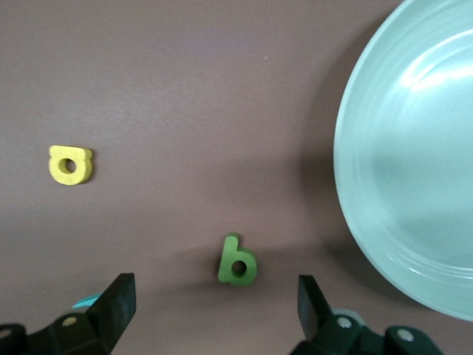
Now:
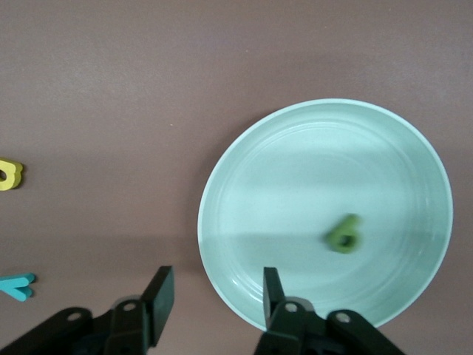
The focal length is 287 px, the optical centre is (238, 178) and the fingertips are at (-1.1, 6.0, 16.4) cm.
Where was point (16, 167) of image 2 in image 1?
[85, 152]
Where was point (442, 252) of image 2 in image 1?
out of view
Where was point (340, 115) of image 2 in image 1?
out of view
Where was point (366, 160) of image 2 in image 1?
out of view
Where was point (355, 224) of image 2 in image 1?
out of view
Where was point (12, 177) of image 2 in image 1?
[82, 165]
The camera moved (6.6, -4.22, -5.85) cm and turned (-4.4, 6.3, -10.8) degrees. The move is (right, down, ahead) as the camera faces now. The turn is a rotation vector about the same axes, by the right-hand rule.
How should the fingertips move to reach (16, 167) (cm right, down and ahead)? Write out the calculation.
Match in image 1: (85, 152)
Lens distortion: small
Without the rotation = (85, 152) rotated by (4.4, -6.3, 10.8) degrees = (50, 93)
Disparity in y = 93 - 167 = -74 px
Pixels from centre = 93 - 178 = -85 px
Depth = (focal length * move down - pixels from centre * move ahead) / disparity = (287 * (-4.22) - (-85) * (-5.85)) / (-74) = (-1211.14 - 497.25) / (-74) = -1708.39 / (-74) = 23.1 cm
Right of the camera ≈ -18.1 cm
Down from the camera ≈ -0.9 cm
Offset = (right, down, depth) - fingertips = (-18.1, -0.9, 23.1) - (-1.1, 6.0, 16.4) = (-17.0, -6.9, 6.7) cm
Between the fingers? no
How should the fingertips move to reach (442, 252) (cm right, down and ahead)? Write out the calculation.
Match in image 1: out of view, so can't triangulate
Depth ≈ 22.5 cm
Right of the camera ≈ 16.2 cm
Down from the camera ≈ 5.9 cm
Offset = (right, down, depth) - fingertips = (16.2, 5.9, 22.5) - (-1.1, 6.0, 16.4) = (17.3, -0.1, 6.1) cm
Between the fingers? no
